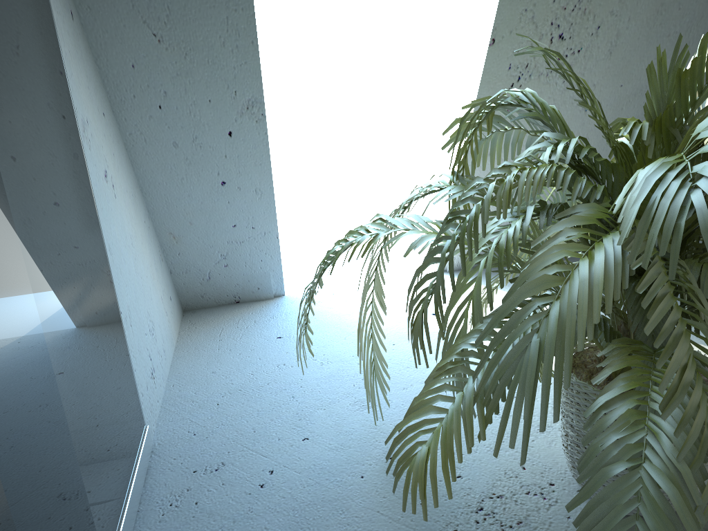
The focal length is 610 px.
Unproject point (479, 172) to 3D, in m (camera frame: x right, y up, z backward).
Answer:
(0.45, 0.34, -2.22)

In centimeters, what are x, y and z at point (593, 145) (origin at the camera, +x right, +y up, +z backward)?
(87, 44, -223)

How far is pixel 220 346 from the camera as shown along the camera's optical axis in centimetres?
214

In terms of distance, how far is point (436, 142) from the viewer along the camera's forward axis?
7.89 feet

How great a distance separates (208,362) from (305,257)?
98 centimetres

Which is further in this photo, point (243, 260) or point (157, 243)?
point (243, 260)

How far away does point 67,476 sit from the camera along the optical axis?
37.7 inches

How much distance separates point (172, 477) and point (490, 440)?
750 millimetres

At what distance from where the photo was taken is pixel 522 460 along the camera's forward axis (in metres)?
0.79

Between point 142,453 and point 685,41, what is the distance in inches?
78.0

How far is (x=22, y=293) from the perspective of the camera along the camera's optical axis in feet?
2.91

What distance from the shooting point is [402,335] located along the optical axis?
2.07 metres

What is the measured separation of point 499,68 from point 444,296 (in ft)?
3.98

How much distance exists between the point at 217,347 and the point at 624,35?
5.41 feet

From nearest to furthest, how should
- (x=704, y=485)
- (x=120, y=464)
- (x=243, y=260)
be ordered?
(x=704, y=485) < (x=120, y=464) < (x=243, y=260)

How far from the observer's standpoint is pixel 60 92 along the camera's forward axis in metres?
1.23

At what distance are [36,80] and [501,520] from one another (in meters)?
1.19

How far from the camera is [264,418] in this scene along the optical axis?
164 centimetres

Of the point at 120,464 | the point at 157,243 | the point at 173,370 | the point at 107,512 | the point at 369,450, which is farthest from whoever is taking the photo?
the point at 157,243

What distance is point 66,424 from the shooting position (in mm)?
988

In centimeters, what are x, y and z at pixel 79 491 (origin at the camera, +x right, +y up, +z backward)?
(-45, -37, -100)

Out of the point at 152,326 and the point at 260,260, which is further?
the point at 260,260
